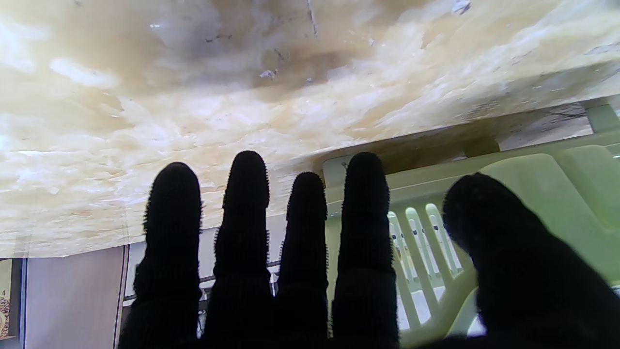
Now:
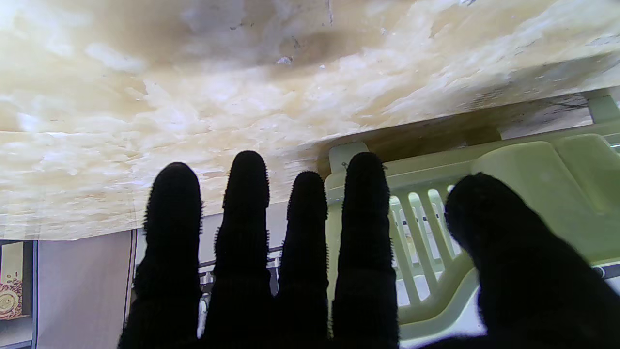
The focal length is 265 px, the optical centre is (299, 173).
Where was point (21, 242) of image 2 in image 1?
[10, 260]
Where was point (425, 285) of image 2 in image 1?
[424, 304]
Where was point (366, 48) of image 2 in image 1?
[355, 60]
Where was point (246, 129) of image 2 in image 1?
[234, 144]
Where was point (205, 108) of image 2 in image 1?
[188, 124]
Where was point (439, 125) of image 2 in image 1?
[435, 137]
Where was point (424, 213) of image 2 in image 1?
[421, 226]
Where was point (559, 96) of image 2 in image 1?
[557, 105]
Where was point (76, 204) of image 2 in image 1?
[62, 222]
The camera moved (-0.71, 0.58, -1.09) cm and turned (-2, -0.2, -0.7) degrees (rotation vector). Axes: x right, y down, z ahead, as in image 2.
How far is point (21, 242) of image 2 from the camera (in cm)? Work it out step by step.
Match in image 1: (10, 260)
Lens distortion: too large to triangulate
Depth by eye ≈ 59.4 cm
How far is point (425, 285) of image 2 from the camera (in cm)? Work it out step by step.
Match in image 1: (424, 304)
Lens distortion: small
Without the rotation = (424, 304) rotated by (2, 0.2, 0.7) degrees = (422, 294)
Shift in y = 294 − 285 = 9 px, too small to triangulate
Depth by eye ≈ 23.9 cm
